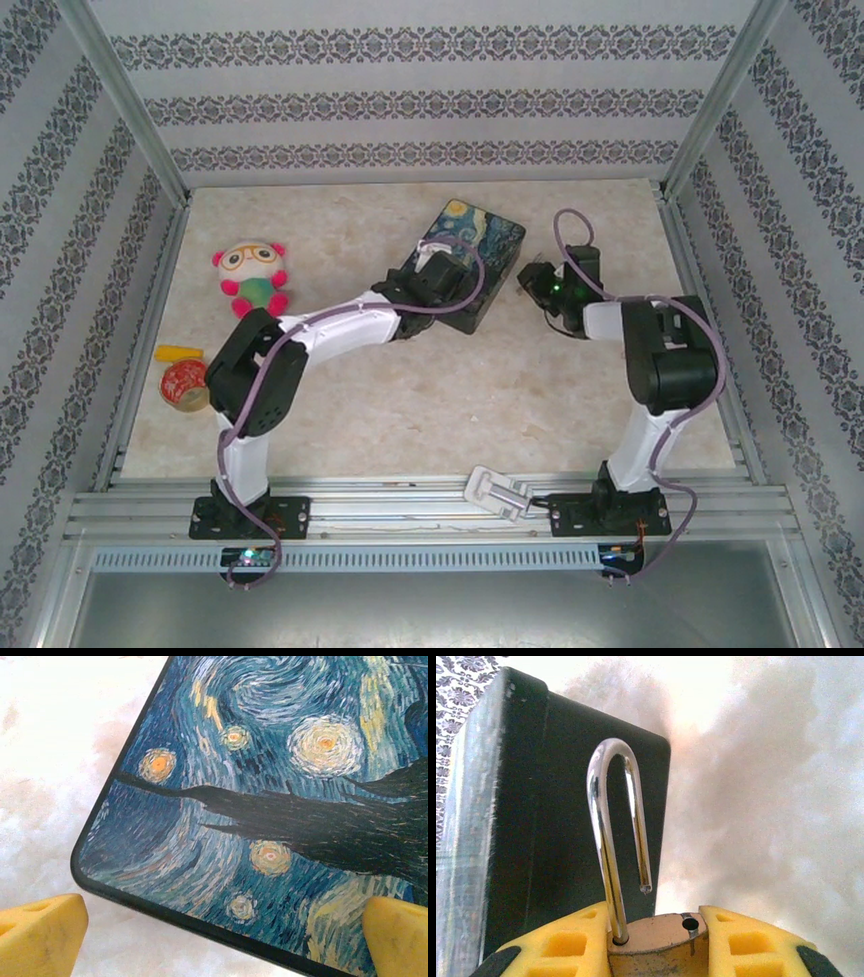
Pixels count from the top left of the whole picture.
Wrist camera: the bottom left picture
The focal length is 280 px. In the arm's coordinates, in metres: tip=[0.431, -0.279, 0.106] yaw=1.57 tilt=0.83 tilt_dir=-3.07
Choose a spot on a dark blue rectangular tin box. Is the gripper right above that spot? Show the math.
Dark blue rectangular tin box: at (284, 779)
Where the gripper would land: (225, 911)
Gap right in the picture ≈ 0.024 m
Gap up in the picture ≈ 0.051 m
Picture right, in the arm's axes = (cos(yaw), sin(yaw)) = (cos(1.57), sin(1.57)) = (0.001, 1.000)
Picture up, in the arm's axes = (-sin(yaw), cos(yaw)) = (-1.000, 0.001)
Move = gap right × picture right + gap up × picture up = 0.024 × (0.001, 1.000) + 0.051 × (-1.000, 0.001) = (-0.051, 0.024) m
Target = tip + move = (0.431, -0.279) + (-0.051, 0.024) = (0.380, -0.255) m
Length of the move = √((-0.051)² + 0.024²) = 0.056 m
Lined up (within 0.02 m)? 0.056 ≥ 0.02, so no
